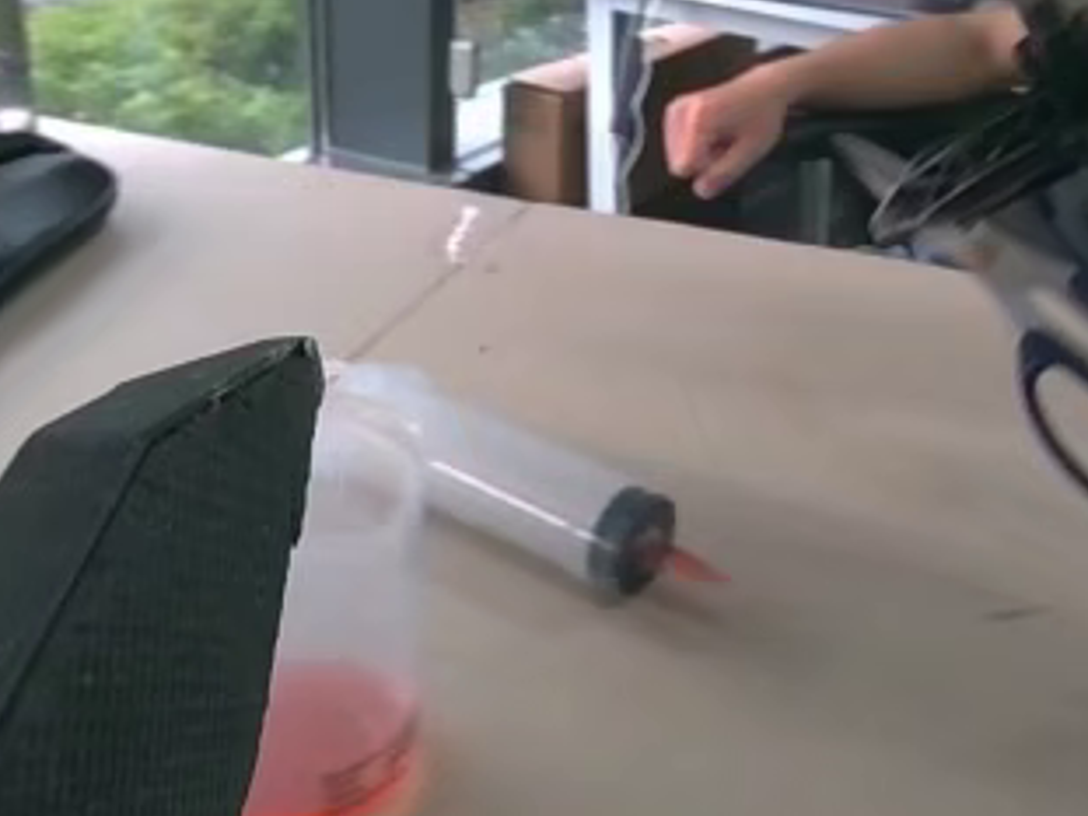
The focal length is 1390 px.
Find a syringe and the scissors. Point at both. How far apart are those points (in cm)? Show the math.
Syringe: pixel (540, 495), depth ≈ 44.3 cm
Scissors: pixel (1019, 267), depth ≈ 44.5 cm
Difference across the image ≈ 17.1 cm
Depth difference = 44.5 − 44.3 = 0.2 cm
Straight-line distance = √(difference across the image² + depth difference²) = √(17.1² + 0.2²) = 17.1 cm
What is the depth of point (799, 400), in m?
0.566
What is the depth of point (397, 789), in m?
0.342
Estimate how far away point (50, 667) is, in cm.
6.2
